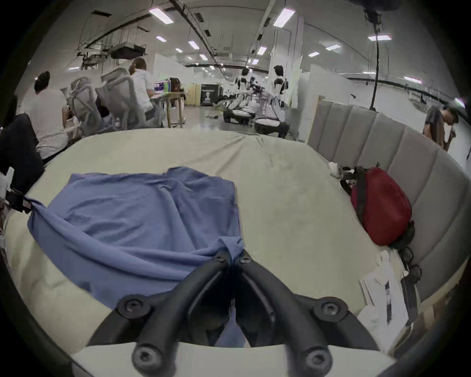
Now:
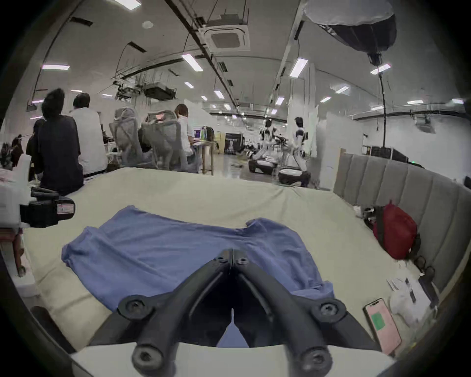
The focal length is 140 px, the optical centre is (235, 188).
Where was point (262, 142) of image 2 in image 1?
[239, 91]
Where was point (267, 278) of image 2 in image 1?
on the gripper
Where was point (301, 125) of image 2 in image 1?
[281, 74]
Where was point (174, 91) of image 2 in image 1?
[144, 48]
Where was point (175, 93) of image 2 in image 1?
[144, 50]
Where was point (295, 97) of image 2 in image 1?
[279, 47]
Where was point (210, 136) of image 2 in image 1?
[175, 87]
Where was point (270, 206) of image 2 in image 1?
[215, 157]
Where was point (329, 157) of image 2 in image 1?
[311, 110]
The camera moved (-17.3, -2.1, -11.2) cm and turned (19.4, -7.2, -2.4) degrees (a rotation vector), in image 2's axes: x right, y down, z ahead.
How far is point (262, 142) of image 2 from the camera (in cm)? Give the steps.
Match in image 1: (239, 91)
Lens distortion: too large to triangulate
Depth ≈ 360.0 cm
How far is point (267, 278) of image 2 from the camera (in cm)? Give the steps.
Match in image 1: it moves with the camera, so can't triangulate
Depth ≈ 6.8 cm
